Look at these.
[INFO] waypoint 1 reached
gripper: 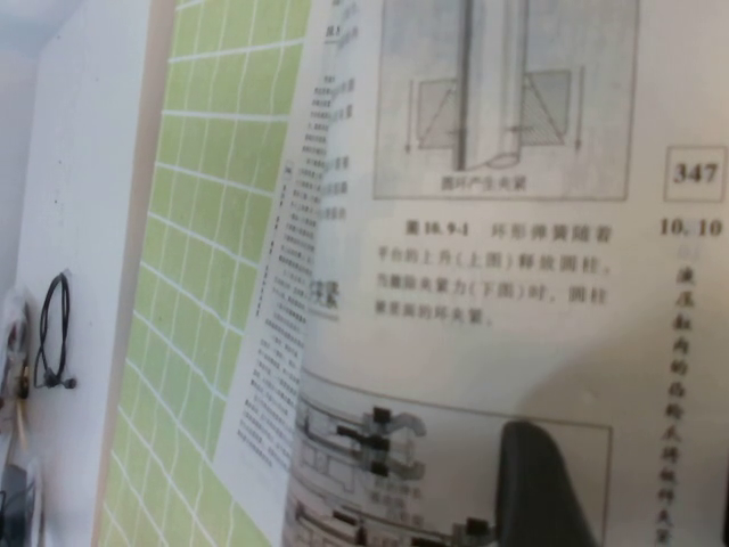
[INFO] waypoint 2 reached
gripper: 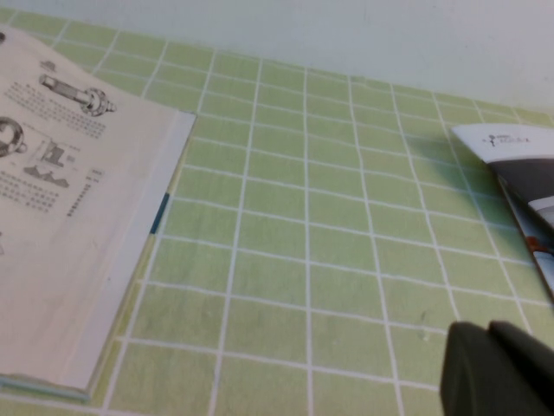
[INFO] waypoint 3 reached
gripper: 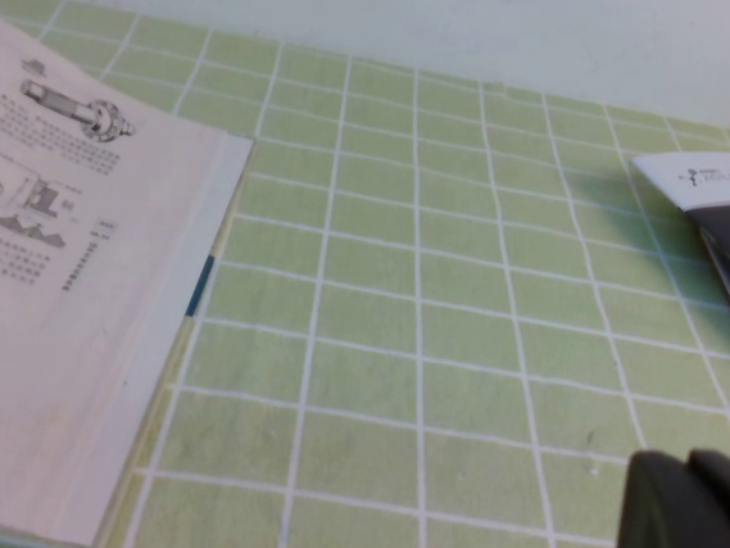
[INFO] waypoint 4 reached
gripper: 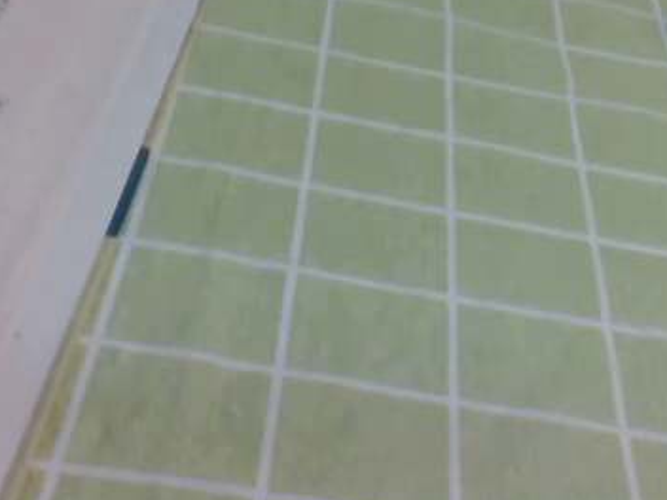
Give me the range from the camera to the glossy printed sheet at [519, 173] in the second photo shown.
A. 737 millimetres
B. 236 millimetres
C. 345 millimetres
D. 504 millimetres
D.
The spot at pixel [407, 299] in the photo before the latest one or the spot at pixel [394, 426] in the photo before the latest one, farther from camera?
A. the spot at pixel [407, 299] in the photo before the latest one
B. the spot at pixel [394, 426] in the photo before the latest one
A.
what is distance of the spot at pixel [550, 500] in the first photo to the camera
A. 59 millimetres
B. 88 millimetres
B.
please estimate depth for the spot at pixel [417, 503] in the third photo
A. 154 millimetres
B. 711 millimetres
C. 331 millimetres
C.
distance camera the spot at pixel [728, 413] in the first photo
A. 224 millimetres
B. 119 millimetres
B.
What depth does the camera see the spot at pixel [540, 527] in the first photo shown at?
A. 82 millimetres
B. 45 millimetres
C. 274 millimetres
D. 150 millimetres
A.
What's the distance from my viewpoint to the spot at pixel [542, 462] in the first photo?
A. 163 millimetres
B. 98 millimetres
B.
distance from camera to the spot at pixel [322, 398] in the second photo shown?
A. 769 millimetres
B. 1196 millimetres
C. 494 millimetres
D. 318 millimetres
D.
